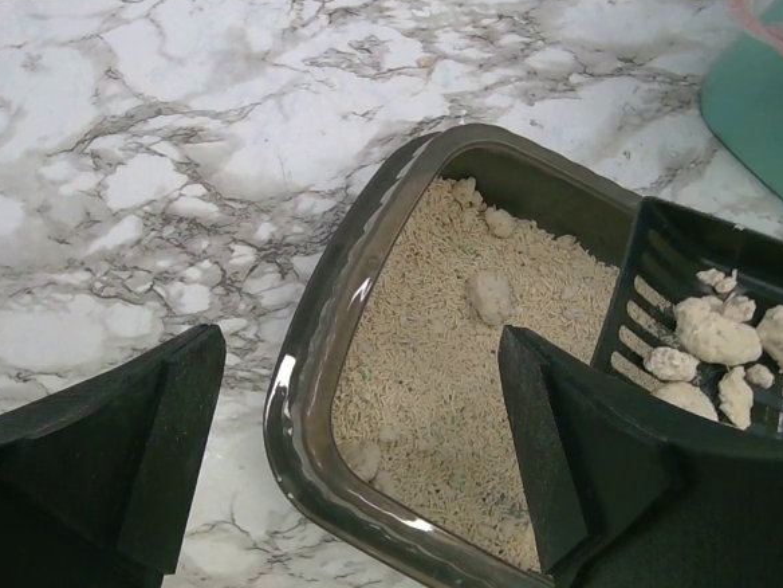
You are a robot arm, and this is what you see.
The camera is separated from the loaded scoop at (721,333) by twenty-two centimetres.
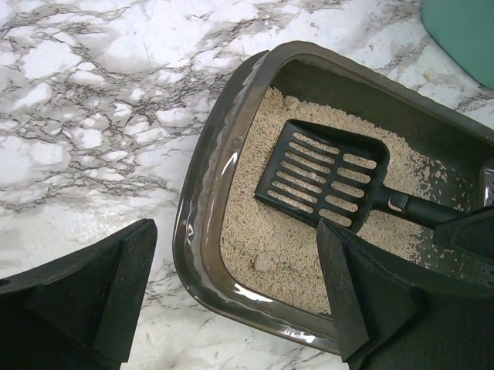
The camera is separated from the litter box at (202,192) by twenty-three centimetres.
